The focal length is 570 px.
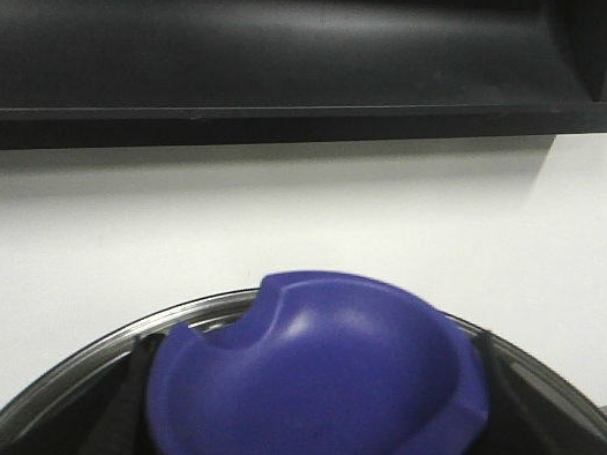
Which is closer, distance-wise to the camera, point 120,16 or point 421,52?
point 120,16

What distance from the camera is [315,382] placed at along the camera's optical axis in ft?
0.35

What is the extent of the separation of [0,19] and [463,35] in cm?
29.2

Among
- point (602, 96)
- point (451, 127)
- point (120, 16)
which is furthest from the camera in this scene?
point (602, 96)

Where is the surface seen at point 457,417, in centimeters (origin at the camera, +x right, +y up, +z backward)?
(2.5, -3.1, -9.3)

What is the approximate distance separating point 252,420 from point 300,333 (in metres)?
0.02

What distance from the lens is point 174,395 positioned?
96mm

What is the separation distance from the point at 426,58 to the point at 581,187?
0.715 feet

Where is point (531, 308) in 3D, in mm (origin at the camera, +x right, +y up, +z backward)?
(212, -76, -529)

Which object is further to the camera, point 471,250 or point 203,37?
point 471,250

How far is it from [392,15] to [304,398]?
1.106 ft

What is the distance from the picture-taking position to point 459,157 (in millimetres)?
461

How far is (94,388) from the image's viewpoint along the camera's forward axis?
8.8 cm

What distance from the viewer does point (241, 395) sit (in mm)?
103

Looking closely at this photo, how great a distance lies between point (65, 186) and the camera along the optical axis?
377mm

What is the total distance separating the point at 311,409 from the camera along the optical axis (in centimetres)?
10.4

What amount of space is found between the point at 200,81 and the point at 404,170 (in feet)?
0.61

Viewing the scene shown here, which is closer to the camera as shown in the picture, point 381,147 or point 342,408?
point 342,408

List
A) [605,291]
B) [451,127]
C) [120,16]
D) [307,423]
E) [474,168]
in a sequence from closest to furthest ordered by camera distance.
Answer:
[307,423] → [120,16] → [451,127] → [474,168] → [605,291]

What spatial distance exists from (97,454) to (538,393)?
64 millimetres

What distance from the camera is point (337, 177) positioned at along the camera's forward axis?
0.43 metres

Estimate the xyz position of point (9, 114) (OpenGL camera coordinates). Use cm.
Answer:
(-15.0, 5.7, -29.5)

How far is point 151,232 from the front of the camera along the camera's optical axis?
0.40 m
